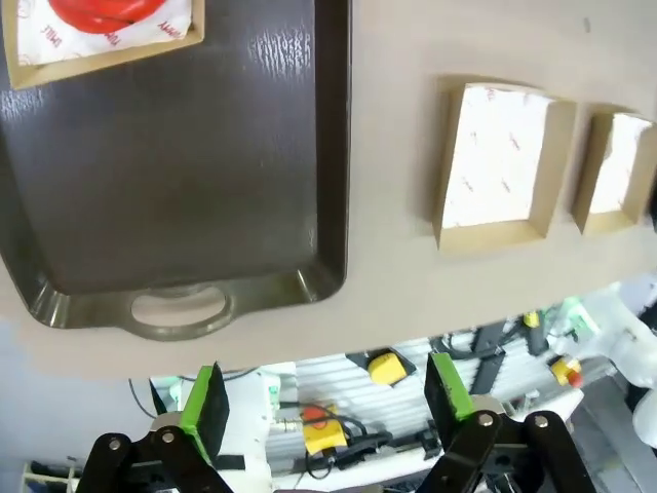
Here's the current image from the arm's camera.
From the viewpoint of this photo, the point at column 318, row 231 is 12 inches away.
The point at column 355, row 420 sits 28 inches from the camera.
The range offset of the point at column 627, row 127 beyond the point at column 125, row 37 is 5 inches.
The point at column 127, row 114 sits 9 inches from the camera.
